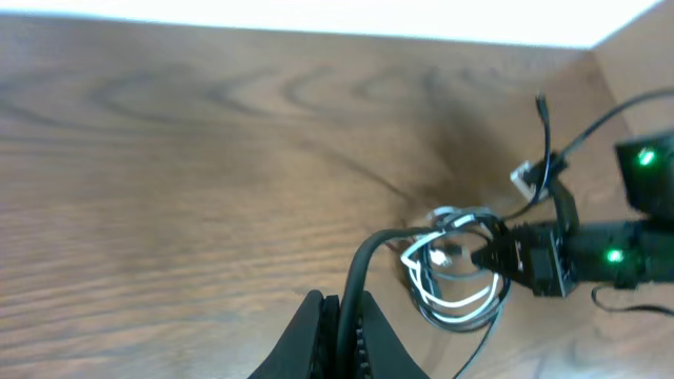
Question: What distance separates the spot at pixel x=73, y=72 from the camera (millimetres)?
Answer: About 345 millimetres.

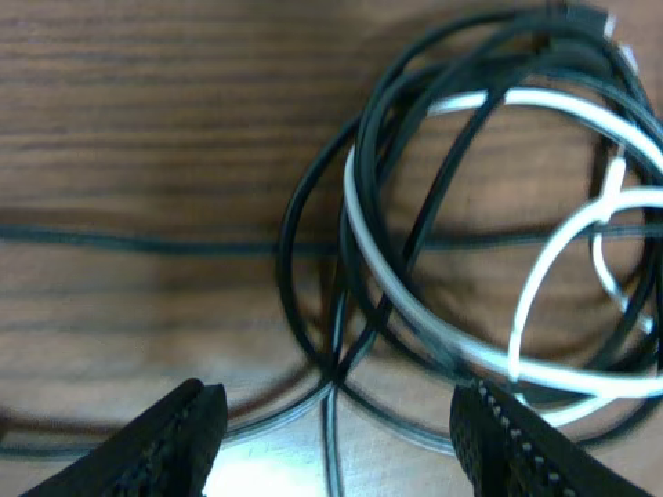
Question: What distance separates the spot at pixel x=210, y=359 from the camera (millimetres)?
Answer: About 136 millimetres.

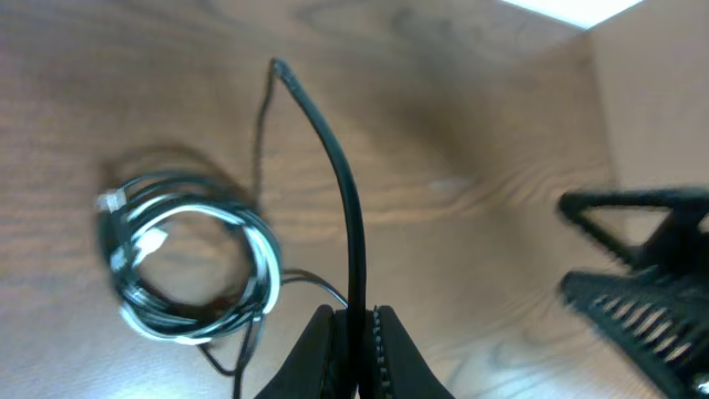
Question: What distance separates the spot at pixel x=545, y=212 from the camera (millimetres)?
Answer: About 598 millimetres.

